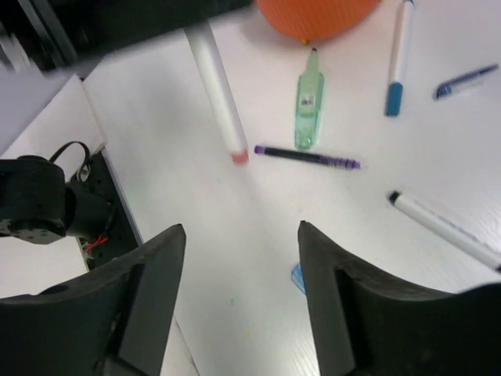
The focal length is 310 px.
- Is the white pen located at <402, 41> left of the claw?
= no
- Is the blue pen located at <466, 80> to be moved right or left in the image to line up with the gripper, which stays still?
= left
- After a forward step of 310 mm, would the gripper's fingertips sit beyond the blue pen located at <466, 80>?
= yes
